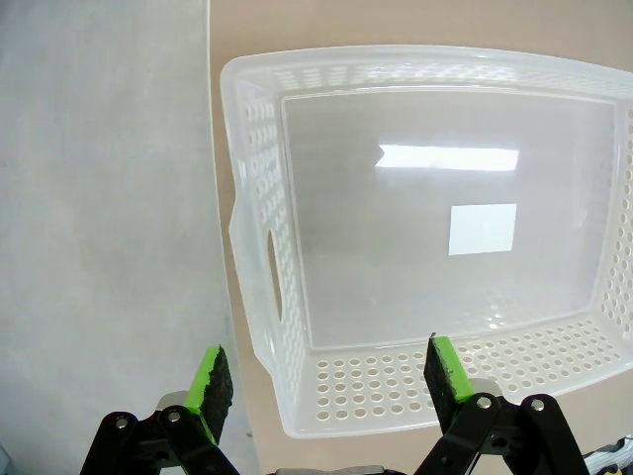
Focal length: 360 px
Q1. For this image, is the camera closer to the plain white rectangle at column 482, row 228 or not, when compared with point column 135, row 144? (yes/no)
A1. Yes

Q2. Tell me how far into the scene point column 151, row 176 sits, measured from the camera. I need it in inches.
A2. Maybe 31.1 in.

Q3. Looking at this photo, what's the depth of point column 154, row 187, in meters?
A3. Approximately 0.803 m.

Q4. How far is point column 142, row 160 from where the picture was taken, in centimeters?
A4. I'd estimate 77.9 cm.

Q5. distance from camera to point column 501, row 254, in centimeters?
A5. Depth: 23.7 cm.

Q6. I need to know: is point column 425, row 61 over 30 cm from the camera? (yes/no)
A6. No

